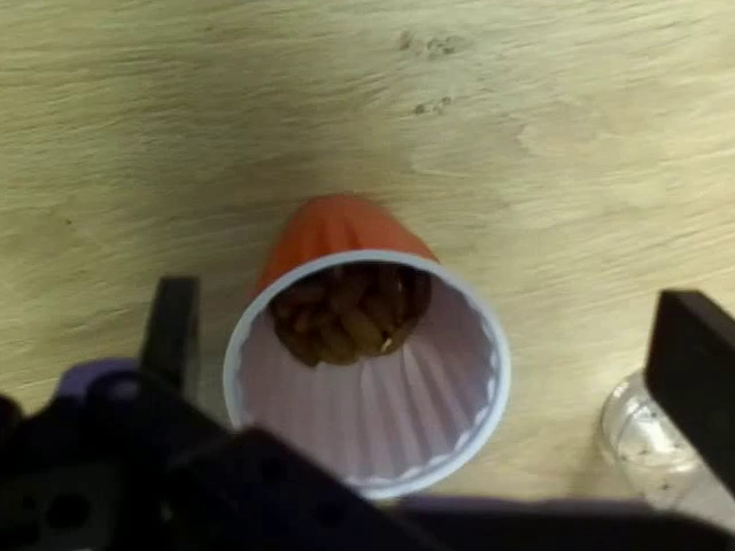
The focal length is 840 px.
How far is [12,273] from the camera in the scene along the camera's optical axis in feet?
1.30

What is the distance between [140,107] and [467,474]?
0.26 m

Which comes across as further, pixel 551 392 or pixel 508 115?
pixel 551 392

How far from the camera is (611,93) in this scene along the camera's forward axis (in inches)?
15.41

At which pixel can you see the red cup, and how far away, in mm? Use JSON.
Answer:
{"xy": [346, 235], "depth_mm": 314}

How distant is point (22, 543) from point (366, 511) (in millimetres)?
53

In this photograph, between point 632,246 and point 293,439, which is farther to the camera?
point 632,246

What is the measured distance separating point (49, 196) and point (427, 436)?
0.20 meters

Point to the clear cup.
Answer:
(657, 445)

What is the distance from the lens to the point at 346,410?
1.172ft

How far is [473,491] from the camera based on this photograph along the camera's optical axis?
1.556ft

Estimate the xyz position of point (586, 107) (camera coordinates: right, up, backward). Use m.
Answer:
(0.097, 0.076, -0.392)

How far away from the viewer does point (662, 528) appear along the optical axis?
0.10 metres

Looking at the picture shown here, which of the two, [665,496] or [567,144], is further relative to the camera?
[665,496]

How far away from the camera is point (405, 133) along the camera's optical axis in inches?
15.26

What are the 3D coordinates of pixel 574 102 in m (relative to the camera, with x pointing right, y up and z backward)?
(0.092, 0.078, -0.391)

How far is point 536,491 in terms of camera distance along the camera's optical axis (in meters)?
0.48

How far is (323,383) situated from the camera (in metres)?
0.37

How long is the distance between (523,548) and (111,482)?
0.05m
